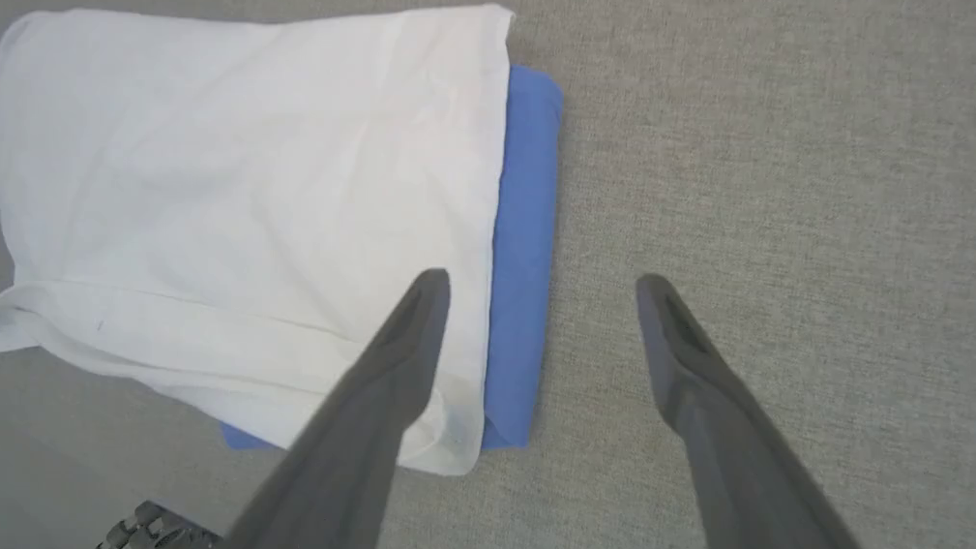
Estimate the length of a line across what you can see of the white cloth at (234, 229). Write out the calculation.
Real size ~ 18.9 cm
Opposite edges: (221, 419), (250, 24)
Apparent size = sqrt((250 - 221)**2 + (419 - 24)**2) = 396 px
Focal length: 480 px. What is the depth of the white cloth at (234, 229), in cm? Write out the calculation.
Depth = focal length * real size / apparent size = 480 * 18.9 / 396 = 22.9 cm
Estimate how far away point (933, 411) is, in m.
0.149
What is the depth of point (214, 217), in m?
0.220
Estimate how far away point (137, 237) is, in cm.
23.2
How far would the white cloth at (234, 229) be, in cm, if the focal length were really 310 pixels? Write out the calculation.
Depth = focal length * real size / apparent size = 310 * 18.9 / 396 = 14.8 cm
